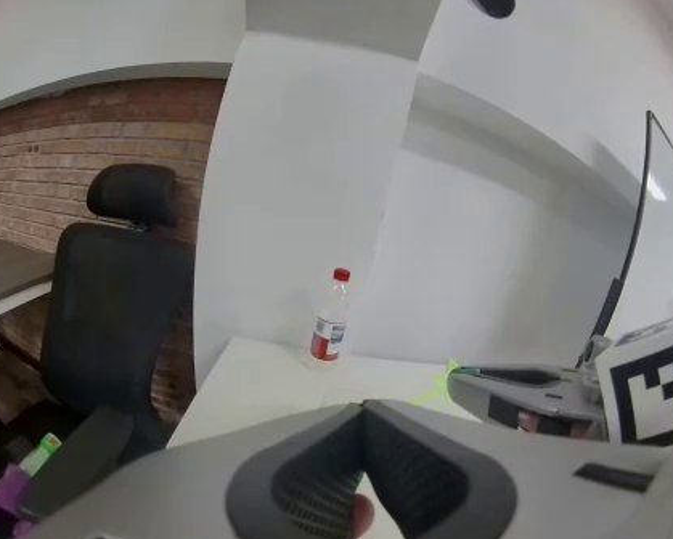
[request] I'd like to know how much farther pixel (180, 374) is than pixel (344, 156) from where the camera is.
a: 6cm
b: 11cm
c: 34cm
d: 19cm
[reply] c
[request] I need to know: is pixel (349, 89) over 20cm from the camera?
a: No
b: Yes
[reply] b
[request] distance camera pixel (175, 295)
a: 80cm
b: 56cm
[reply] b
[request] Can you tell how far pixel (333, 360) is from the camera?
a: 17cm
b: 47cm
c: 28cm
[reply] b
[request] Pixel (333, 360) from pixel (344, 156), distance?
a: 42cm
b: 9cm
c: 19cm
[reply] a
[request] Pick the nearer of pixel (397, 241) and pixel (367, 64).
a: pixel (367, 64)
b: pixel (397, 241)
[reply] a
